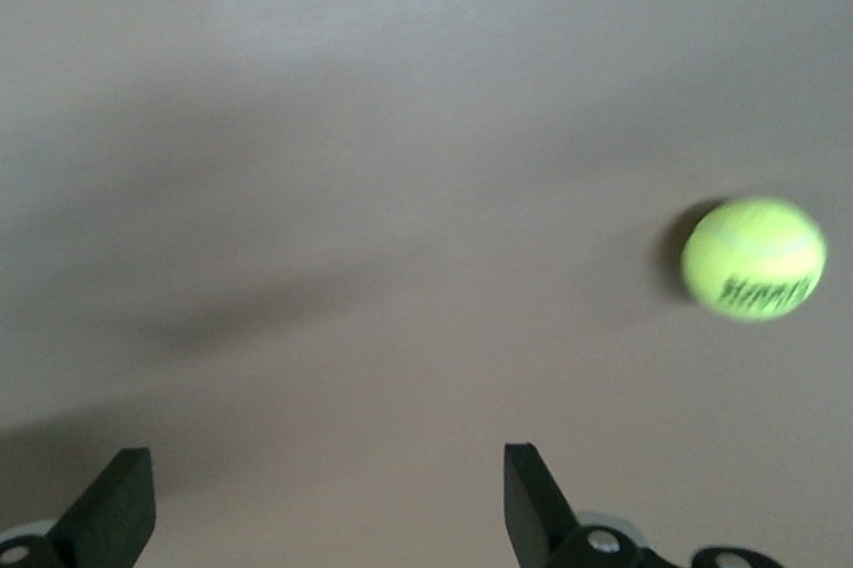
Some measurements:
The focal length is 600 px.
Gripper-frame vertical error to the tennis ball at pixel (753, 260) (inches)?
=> 1.2 inches up.
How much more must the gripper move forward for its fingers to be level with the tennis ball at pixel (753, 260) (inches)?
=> About 6.3 inches.
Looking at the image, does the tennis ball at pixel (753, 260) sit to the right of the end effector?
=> Yep.
